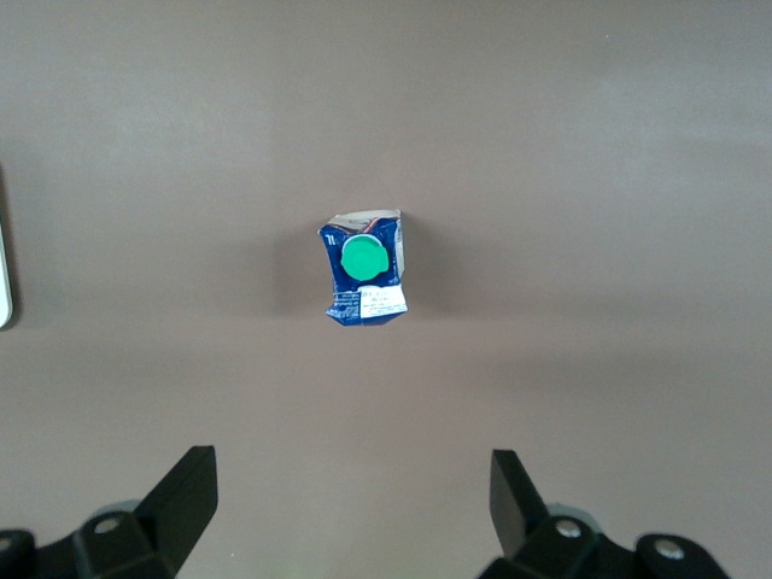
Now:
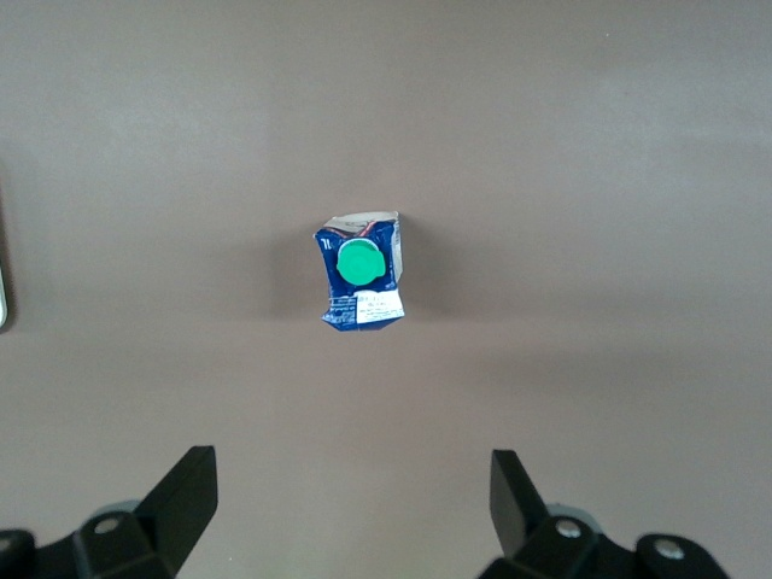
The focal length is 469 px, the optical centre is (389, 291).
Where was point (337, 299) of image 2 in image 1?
[341, 294]
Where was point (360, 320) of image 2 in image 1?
[363, 315]
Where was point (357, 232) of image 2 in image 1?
[360, 229]
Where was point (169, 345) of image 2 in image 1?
[173, 342]
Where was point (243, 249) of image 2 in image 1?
[246, 246]
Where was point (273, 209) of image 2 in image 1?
[276, 207]
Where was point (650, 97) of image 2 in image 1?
[649, 97]
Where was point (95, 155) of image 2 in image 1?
[101, 153]
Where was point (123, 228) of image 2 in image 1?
[128, 226]
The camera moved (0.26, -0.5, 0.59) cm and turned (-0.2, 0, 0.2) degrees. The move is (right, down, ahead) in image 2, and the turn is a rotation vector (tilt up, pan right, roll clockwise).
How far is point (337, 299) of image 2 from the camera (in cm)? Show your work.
Same point in image 1: (341, 294)
Lens distortion: small
With the camera's turn undone = (341, 294) rotated by (0.2, 0, -0.2) degrees = (341, 293)
Shift in y = 293 - 299 = -6 px, too small to triangulate
Estimated depth: about 34.6 cm
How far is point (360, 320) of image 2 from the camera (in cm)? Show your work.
Same point in image 1: (363, 315)
Lens distortion: small
With the camera's turn undone = (363, 315) rotated by (0.2, 0, -0.2) degrees = (363, 313)
Shift in y = 313 - 320 = -7 px, too small to triangulate
Estimated depth: about 34.5 cm
